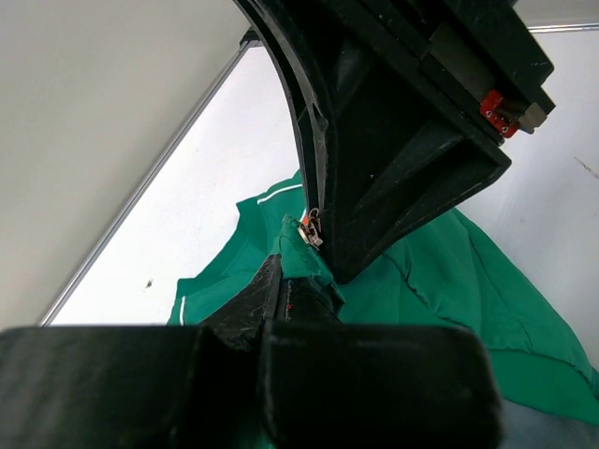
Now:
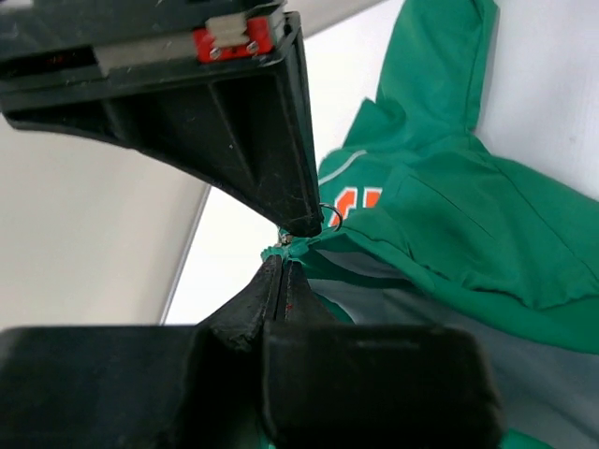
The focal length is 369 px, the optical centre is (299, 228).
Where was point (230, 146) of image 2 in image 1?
moved
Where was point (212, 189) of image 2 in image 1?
[172, 157]
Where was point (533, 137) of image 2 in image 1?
[493, 206]
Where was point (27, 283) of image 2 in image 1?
out of view
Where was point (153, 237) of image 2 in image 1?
[93, 186]
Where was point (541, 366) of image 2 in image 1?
hidden
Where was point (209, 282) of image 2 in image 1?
[145, 251]
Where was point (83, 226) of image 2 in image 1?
[18, 153]
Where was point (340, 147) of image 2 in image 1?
hidden
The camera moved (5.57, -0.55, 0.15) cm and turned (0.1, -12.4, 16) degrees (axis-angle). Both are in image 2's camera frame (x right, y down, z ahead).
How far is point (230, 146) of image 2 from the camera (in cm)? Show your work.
Same point in image 1: it moved, so can't triangulate
Depth by eye: about 13.6 cm
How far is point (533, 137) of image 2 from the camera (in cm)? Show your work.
Same point in image 1: (493, 206)
Lens distortion: small
With the camera's turn undone = (493, 206) rotated by (-0.1, 12.4, -16) degrees = (592, 130)
Parallax in x = 592 - 533 = 59 px
Pixels from centre = 592 - 299 = 293 px
Depth = (focal length * move right - pixels from centre * move ahead) / parallax = (369 * 5.57 - 293 * 0.15) / 59 = (2055.33 - 43.95) / 59 = 2011.38 / 59 = 34.1 cm
